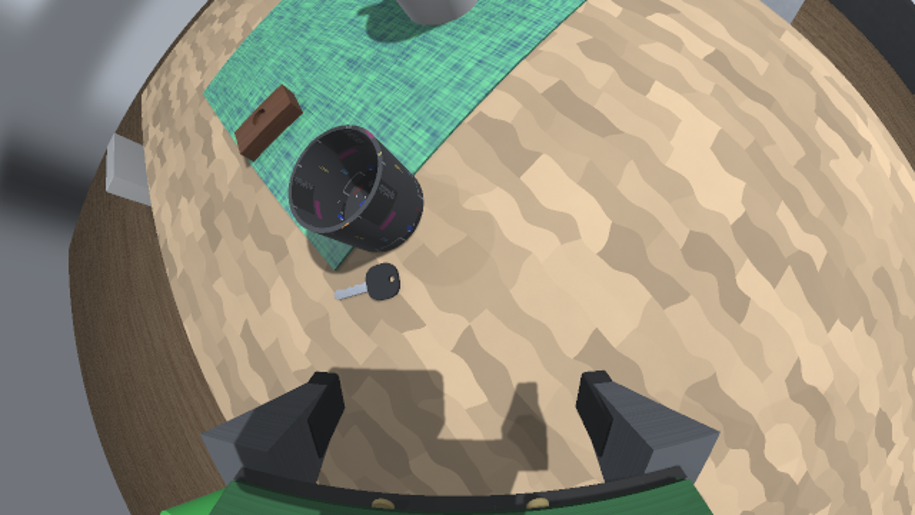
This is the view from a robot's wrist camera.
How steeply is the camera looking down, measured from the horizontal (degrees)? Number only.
72
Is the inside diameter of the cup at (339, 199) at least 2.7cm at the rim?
yes
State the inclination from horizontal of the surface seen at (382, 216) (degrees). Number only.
90
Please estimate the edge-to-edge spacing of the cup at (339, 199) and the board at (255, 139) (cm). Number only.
10.0
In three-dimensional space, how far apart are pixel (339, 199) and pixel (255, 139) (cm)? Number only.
11.8
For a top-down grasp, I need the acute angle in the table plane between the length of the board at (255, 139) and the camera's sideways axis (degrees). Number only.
34
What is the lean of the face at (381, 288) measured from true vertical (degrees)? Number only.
89
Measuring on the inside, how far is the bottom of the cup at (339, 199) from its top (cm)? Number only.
5.6
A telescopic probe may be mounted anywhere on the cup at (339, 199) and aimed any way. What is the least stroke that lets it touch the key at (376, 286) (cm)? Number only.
0.7
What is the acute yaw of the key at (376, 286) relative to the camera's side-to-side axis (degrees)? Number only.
14
